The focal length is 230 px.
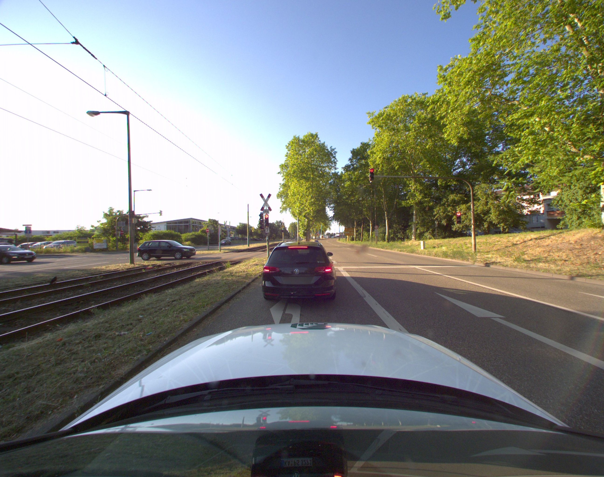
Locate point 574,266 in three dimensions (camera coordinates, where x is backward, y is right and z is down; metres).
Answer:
(-9.10, 10.83, 1.18)

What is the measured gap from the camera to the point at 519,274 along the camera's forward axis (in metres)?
8.88

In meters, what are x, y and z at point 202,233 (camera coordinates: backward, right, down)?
(-64.86, -29.85, -0.91)

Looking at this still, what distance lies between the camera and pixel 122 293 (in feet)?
23.3

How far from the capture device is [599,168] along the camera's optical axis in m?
11.2

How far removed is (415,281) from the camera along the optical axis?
778 cm

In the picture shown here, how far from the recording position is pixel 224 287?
21.6 feet

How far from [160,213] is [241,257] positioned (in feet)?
78.3

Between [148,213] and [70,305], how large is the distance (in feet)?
111

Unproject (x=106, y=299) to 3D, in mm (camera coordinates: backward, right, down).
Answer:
(-6400, -5644, 1733)

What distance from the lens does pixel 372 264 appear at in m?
12.9

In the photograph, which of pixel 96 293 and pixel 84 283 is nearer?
pixel 96 293

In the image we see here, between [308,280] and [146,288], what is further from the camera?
[146,288]

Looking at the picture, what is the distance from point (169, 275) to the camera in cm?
1028

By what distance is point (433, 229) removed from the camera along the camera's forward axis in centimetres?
4035

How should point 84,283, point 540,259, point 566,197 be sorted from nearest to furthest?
point 84,283
point 540,259
point 566,197

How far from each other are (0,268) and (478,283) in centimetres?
2854

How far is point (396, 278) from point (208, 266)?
1104 cm

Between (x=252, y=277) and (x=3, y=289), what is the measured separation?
27.6ft

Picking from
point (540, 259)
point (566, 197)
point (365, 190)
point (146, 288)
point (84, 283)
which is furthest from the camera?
point (365, 190)

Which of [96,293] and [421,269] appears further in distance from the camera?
[421,269]

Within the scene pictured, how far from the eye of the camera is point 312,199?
3382 cm

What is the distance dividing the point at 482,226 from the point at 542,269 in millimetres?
21780
